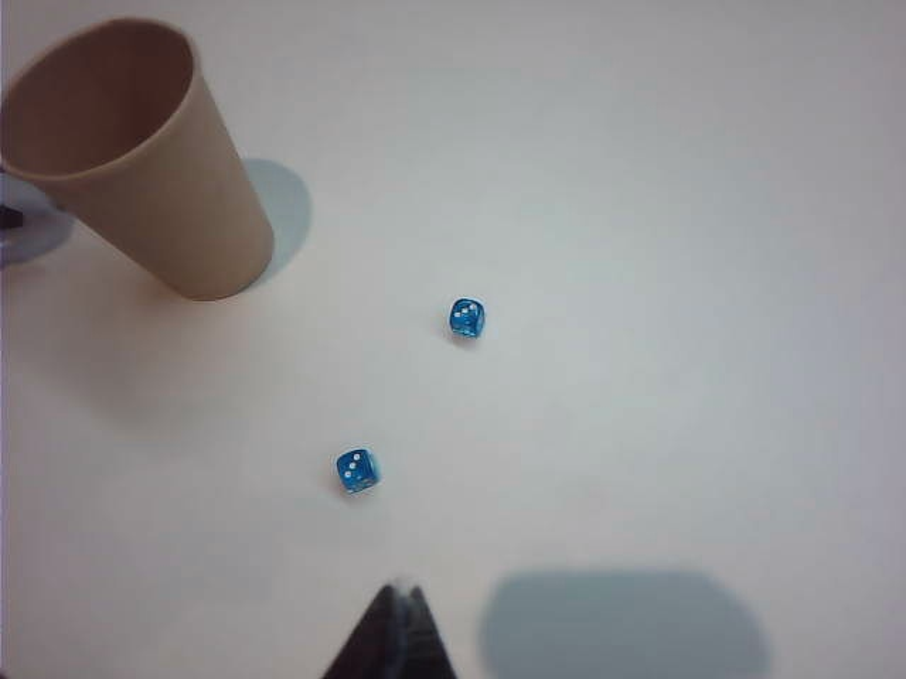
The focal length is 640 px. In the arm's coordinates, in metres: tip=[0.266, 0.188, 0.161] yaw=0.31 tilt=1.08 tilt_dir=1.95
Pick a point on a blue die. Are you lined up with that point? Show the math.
Blue die: at (357, 466)
Spot straight below the gripper: (486, 658)
Gap right in the image ≈ -0.045 m
Gap up in the image ≈ 0.060 m
Image right, in the arm's axes = (cos(yaw), sin(yaw)) = (cos(0.31), sin(0.31)) = (0.952, 0.305)
Image up, in the arm's axes = (-sin(yaw), cos(yaw)) = (-0.305, 0.952)
Move = gap right × image right + gap up × image up = -0.045 × (0.952, 0.305) + 0.060 × (-0.305, 0.952) = (-0.061, 0.043) m
Goal = tip + move = (0.266, 0.188) + (-0.061, 0.043) = (0.205, 0.231) m
Length of the move = √((-0.061)² + 0.043²) = 0.075 m
Lined up (within 0.02 m)? 0.075 ≥ 0.02, so no
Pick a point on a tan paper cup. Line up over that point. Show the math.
Tan paper cup: at (111, 123)
Spot straight below the gripper: (486, 658)
Gap right in the image ≈ -0.145 m
Gap up in the image ≈ 0.185 m
Image right, in the arm's axes = (cos(yaw), sin(yaw)) = (cos(0.31), sin(0.31)) = (0.952, 0.305)
Image up, in the arm's axes = (-sin(yaw), cos(yaw)) = (-0.305, 0.952)
Move = gap right × image right + gap up × image up = -0.145 × (0.952, 0.305) + 0.185 × (-0.305, 0.952) = (-0.194, 0.132) m
Goal = tip + move = (0.266, 0.188) + (-0.194, 0.132) = (0.072, 0.320) m
Length of the move = √((-0.194)² + 0.132²) = 0.235 m
Lined up before moving (within 0.02 m)? 0.235 ≥ 0.02, so no
